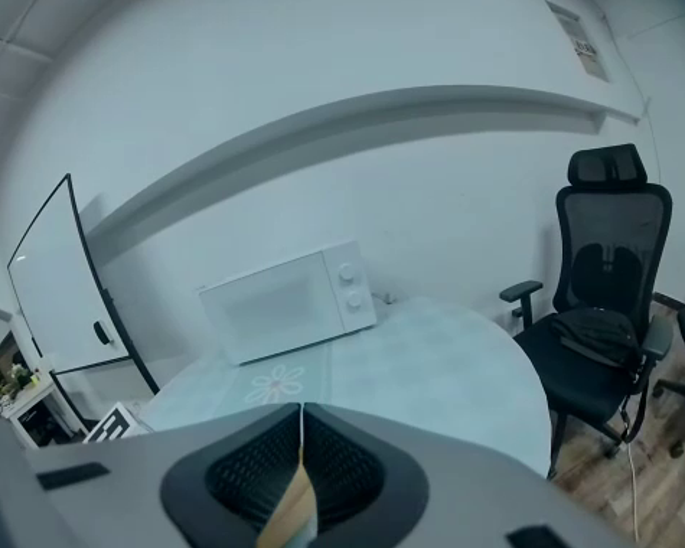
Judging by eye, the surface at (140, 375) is 939 mm from the camera.
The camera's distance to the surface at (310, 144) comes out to 843 mm.
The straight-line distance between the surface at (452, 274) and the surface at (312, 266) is 735 mm.
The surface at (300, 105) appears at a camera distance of 678 mm.
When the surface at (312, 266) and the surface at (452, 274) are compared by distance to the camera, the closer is the surface at (312, 266).
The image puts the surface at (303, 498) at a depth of 192 mm.
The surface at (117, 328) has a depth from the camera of 618 mm.
